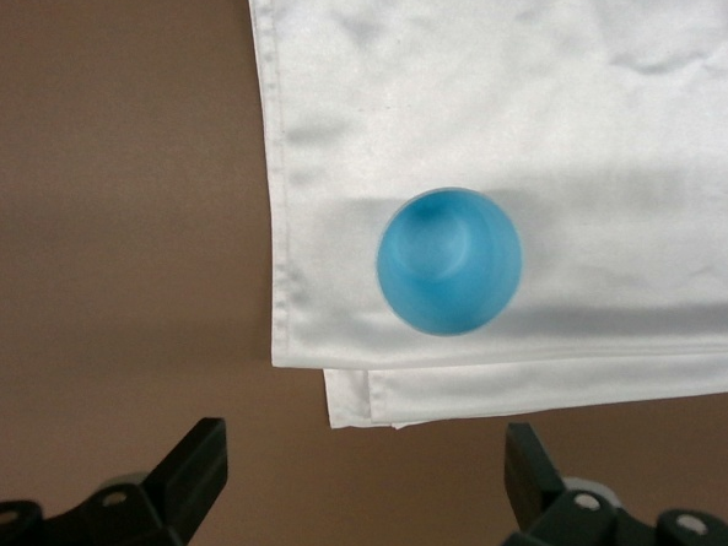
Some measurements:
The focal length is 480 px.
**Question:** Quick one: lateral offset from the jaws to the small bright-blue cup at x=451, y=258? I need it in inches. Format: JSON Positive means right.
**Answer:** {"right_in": 1.8}

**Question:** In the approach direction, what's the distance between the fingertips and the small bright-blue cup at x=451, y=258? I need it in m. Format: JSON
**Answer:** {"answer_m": 0.153}

